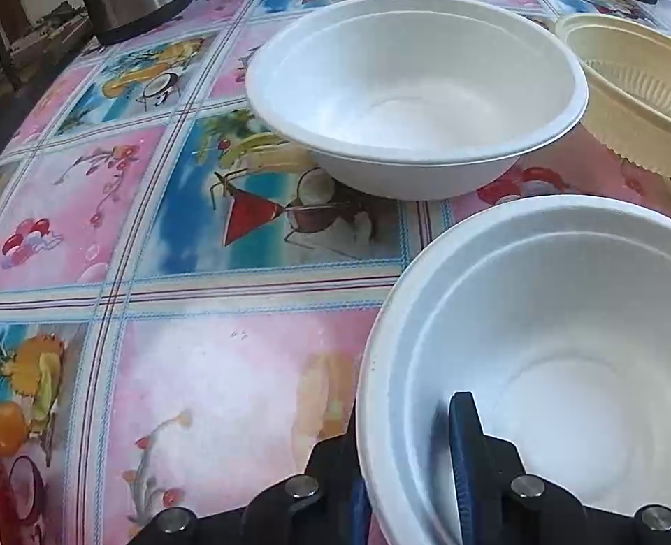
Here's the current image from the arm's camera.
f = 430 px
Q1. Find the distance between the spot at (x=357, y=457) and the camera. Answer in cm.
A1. About 8.8 centimeters

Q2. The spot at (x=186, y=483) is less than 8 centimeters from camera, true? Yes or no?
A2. No

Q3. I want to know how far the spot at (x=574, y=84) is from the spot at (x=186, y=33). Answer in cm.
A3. About 35.6 centimeters

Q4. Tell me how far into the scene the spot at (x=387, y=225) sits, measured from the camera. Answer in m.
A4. About 0.186 meters

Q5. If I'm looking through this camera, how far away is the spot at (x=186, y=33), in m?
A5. About 0.355 meters

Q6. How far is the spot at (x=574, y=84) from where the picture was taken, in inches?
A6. About 5.8 inches

